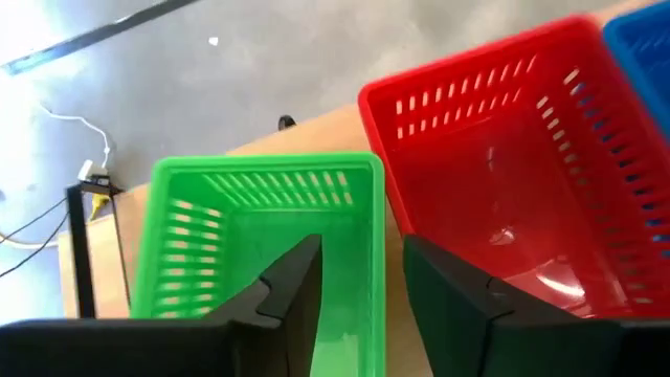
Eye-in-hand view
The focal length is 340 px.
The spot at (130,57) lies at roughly 155 cm from the camera.
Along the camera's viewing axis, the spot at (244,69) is 144 cm out.
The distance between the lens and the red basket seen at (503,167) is 21 cm.
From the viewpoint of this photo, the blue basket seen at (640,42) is 17 cm away.
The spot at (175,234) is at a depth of 18 cm.
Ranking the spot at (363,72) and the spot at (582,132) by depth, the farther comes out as the spot at (363,72).
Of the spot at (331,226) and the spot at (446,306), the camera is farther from the spot at (331,226).
